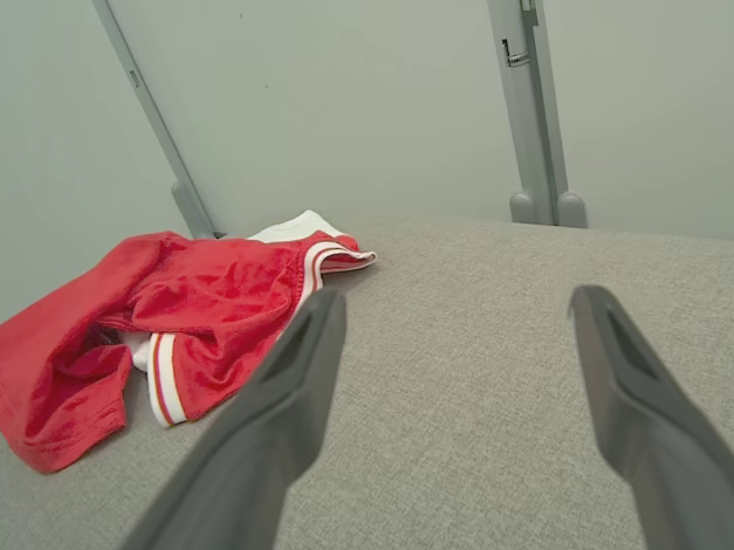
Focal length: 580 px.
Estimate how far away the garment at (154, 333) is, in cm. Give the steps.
Actual span ≈ 29.4 cm
Opposite edges: (3, 436), (322, 220)
Span in the image = √((322 − 3)² + (436 − 220)²) = 385 px
Distance from the camera = focal length × actual span ÷ span in the image = 580 × 29.4 ÷ 385 = 44.3 cm
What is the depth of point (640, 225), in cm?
73.4
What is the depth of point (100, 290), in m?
0.408
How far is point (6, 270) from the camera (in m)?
1.105
